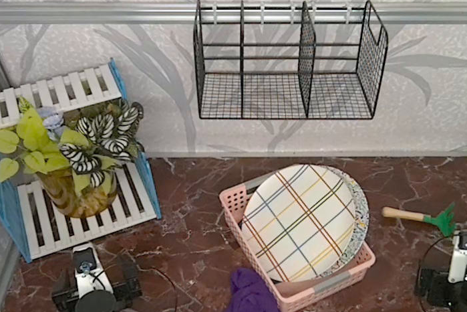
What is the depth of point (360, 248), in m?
0.963
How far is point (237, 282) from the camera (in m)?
0.978
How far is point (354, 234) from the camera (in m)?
0.964
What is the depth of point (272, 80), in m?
1.124
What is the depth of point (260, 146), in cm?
125.8
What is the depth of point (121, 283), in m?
0.830
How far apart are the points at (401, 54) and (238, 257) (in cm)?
56.1
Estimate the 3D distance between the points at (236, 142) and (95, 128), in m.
0.419
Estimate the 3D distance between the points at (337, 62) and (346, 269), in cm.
45.3
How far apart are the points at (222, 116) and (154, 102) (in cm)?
31.2
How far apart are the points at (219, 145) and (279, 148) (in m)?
0.154
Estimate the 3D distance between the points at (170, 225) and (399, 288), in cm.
50.9
